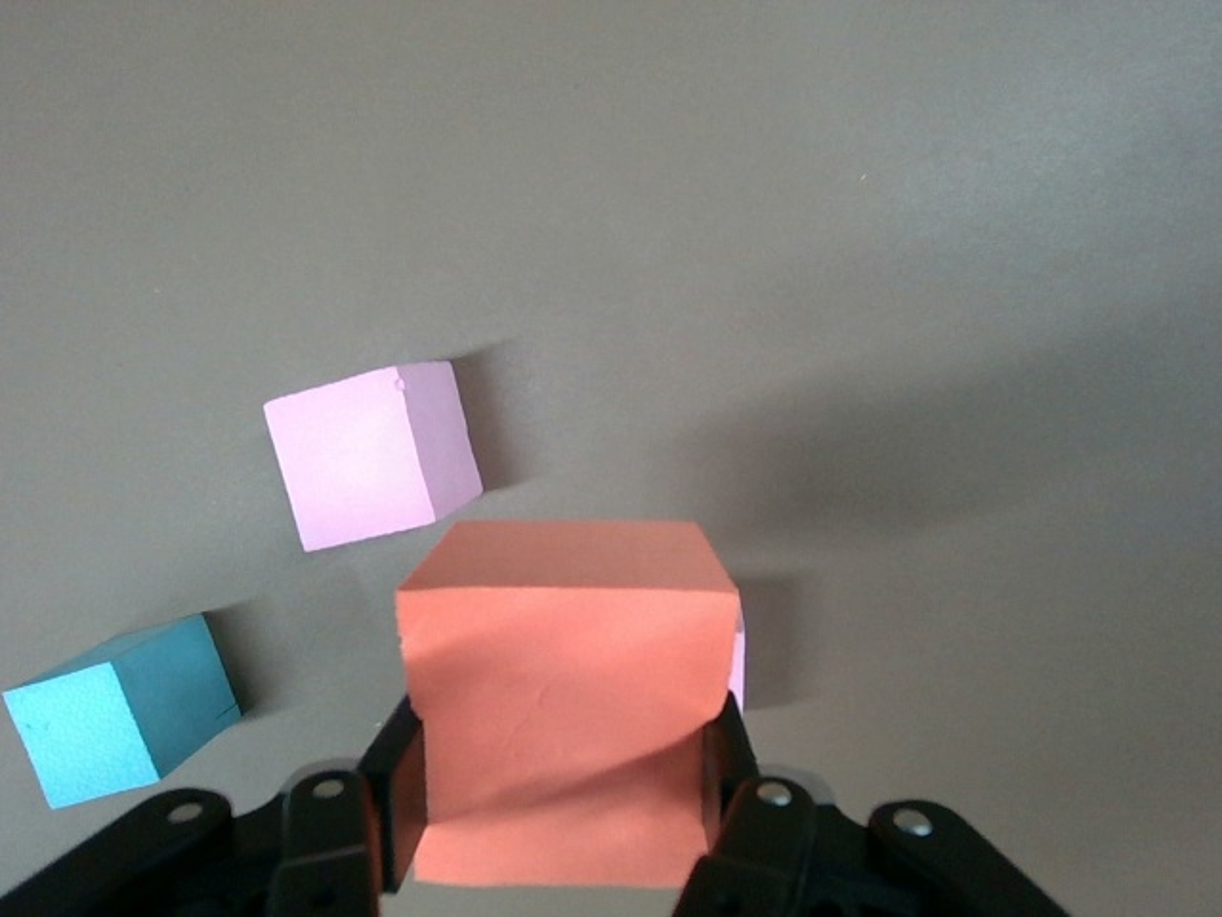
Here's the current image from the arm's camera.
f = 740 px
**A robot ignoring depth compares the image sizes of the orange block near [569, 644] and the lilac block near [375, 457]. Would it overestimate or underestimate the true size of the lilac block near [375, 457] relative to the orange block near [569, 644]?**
Underestimate

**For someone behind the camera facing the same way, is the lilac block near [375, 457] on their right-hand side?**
No

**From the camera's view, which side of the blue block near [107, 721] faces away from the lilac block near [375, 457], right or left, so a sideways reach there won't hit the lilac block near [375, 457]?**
Left

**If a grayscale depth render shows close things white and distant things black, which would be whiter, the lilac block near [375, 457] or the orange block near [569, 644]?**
The orange block

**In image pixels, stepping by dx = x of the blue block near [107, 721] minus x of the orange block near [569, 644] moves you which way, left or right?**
Left

